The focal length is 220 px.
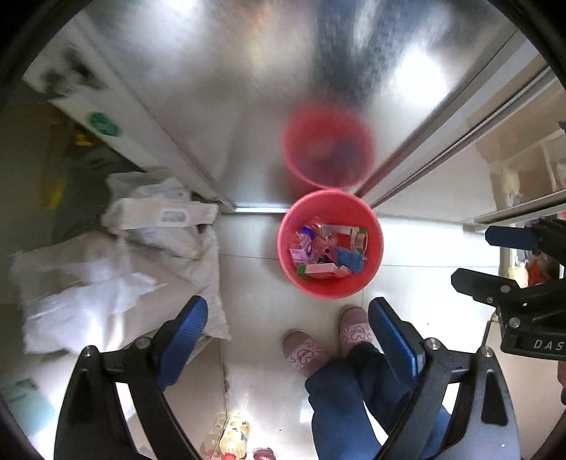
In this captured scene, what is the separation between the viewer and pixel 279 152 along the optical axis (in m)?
0.307

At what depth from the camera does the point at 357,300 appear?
64.7 centimetres

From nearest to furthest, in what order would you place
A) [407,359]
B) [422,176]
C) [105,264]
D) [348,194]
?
[407,359] → [105,264] → [422,176] → [348,194]

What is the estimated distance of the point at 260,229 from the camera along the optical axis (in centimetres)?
66.9

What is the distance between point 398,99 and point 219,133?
21.5cm

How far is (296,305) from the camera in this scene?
64.8cm

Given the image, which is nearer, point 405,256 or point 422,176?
point 422,176

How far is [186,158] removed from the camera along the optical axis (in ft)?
0.980

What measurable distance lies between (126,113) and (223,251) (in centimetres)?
53.1

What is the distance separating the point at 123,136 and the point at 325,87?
0.856ft

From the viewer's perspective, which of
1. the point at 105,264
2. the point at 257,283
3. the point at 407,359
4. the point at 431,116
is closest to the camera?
the point at 407,359

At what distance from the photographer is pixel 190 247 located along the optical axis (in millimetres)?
510

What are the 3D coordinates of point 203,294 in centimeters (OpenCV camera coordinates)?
(-21.5, 14.7, 52.7)

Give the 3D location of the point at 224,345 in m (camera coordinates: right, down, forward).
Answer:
(-0.200, 0.350, 0.629)

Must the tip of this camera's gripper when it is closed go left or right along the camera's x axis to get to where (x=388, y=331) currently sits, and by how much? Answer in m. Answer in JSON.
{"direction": "right", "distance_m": 0.050}

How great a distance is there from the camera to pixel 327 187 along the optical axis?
44.3 cm

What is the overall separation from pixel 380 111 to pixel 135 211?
0.412 metres

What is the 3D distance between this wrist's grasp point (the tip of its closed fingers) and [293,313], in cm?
55.3

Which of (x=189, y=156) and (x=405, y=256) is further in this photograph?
(x=405, y=256)

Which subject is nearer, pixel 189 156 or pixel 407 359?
pixel 407 359

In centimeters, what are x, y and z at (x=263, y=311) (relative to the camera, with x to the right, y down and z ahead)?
(-6.8, 22.5, 64.4)

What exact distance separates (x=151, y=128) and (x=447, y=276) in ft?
3.145

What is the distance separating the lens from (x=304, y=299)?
2.133 ft

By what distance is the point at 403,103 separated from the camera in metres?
0.168

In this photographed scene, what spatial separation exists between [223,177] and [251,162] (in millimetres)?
92

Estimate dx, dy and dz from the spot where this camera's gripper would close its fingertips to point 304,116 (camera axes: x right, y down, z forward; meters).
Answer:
(0.022, -0.171, 0.086)

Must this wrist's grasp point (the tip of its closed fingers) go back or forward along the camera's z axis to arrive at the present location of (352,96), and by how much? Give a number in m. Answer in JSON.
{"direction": "forward", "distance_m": 0.042}
